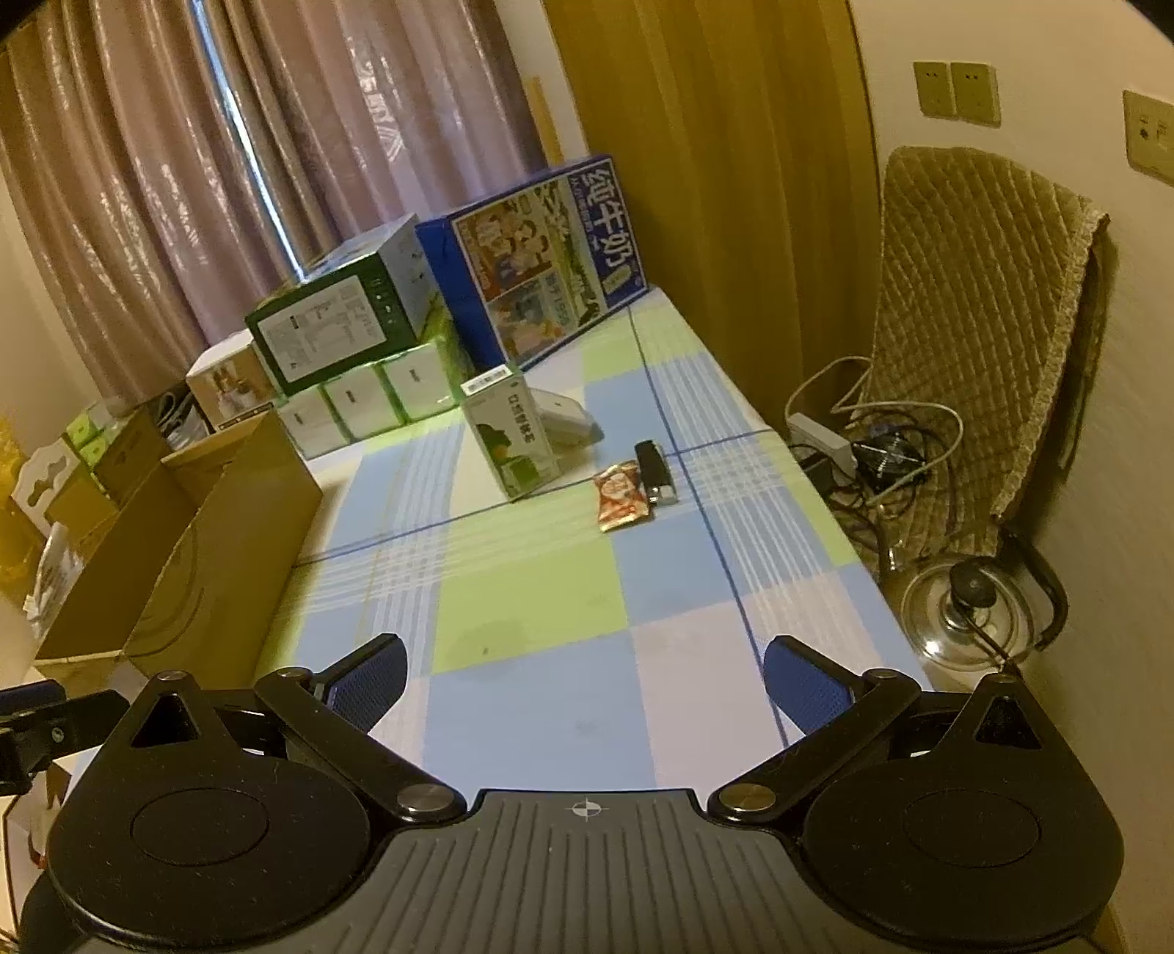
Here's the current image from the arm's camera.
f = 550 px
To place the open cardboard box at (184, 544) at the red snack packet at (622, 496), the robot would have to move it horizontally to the right in the image.
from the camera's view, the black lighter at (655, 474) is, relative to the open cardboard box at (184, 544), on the right.
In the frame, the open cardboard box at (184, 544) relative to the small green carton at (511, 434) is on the left.
